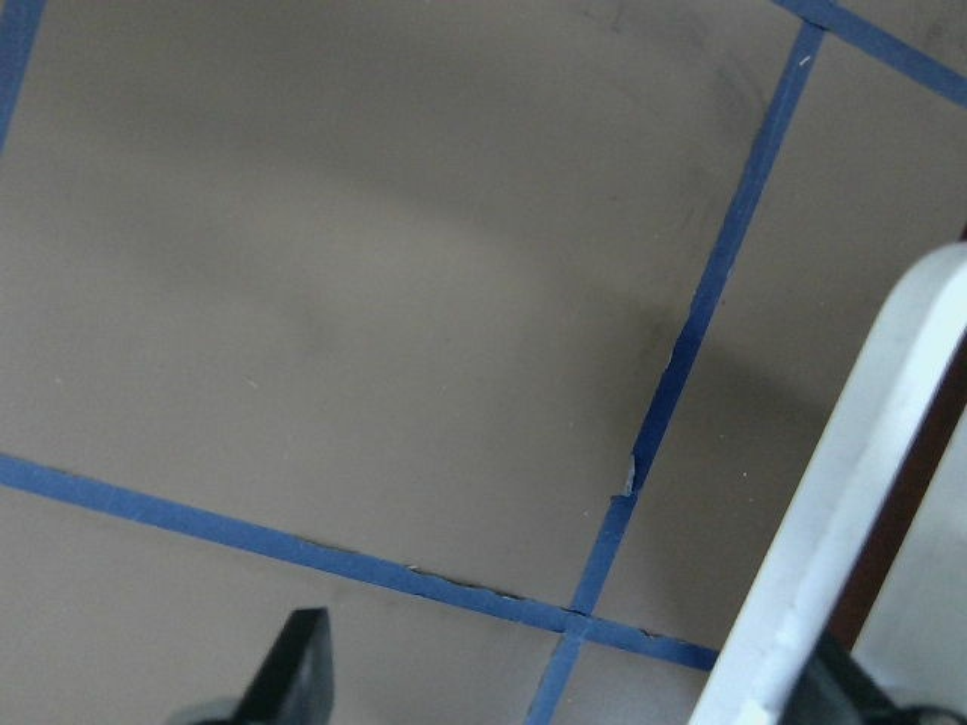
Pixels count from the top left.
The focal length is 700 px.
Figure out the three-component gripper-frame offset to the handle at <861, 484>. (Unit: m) 0.053 m to the right, 0.042 m up and 0.036 m back.
